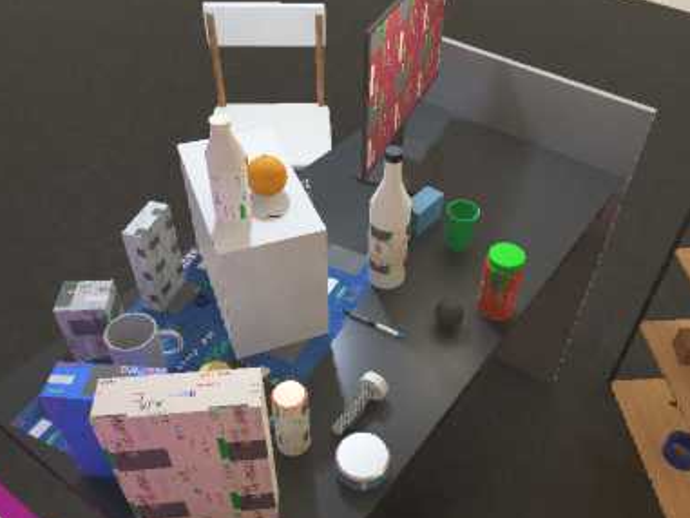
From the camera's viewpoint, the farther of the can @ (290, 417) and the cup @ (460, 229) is the cup.
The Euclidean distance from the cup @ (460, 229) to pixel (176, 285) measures 2 ft.
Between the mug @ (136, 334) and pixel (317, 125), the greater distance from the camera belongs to pixel (317, 125).
